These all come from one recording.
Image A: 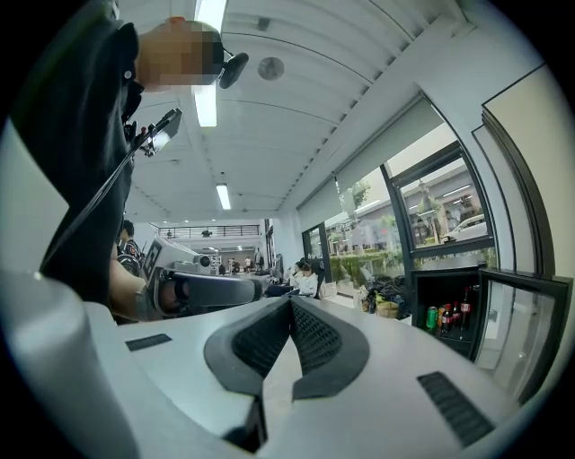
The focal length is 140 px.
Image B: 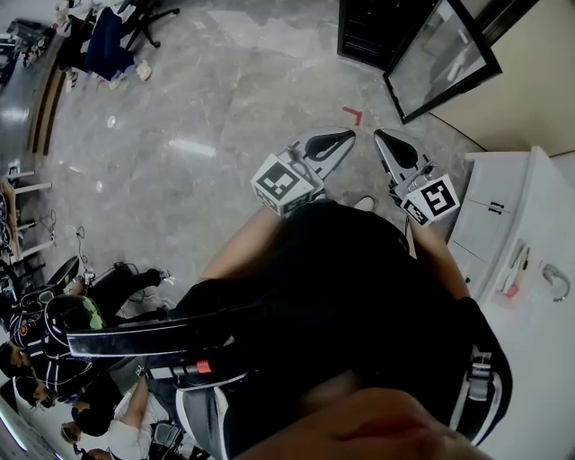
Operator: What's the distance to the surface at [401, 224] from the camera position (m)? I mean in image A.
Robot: 1.20 metres
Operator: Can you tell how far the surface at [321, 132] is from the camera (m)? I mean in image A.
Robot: 1.70 metres
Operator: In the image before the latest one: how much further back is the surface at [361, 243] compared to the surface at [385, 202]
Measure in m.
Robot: 0.45 metres
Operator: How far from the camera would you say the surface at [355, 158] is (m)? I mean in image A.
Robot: 1.73 metres
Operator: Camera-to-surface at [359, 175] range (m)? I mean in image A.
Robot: 1.69 metres
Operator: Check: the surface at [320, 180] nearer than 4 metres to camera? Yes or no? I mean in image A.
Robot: yes
